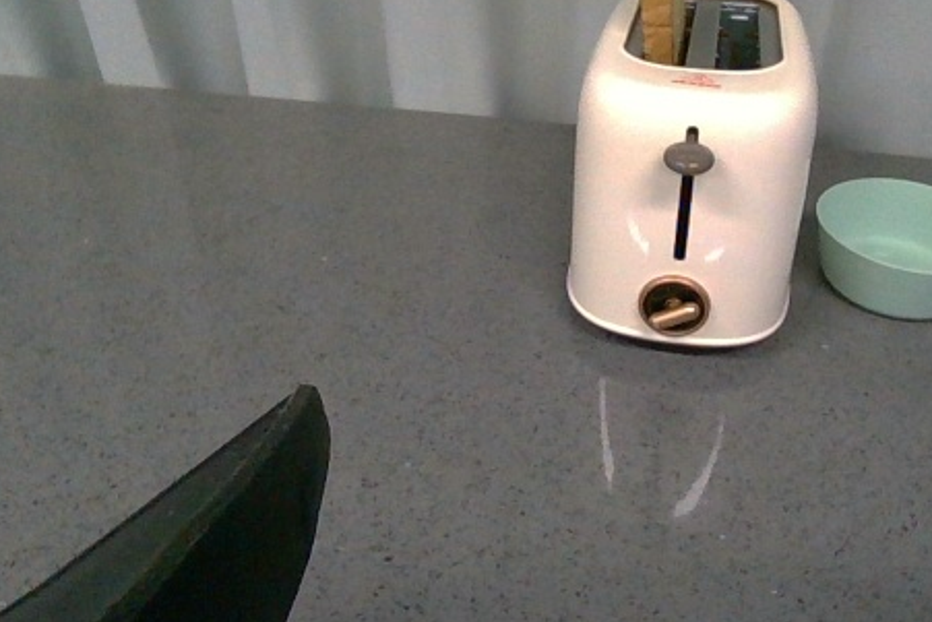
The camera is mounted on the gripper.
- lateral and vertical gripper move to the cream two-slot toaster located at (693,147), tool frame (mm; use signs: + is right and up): [+47, -85]
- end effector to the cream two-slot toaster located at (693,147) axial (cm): 28.4
